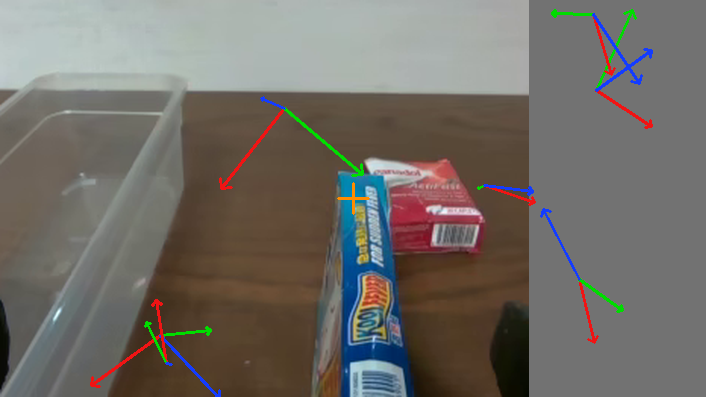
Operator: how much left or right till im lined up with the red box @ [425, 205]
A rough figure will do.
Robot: 5 inches right.
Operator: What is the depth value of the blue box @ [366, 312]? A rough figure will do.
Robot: 7 inches.
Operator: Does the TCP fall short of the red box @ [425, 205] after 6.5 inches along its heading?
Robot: Yes.
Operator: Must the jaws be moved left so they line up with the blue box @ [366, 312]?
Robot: No.
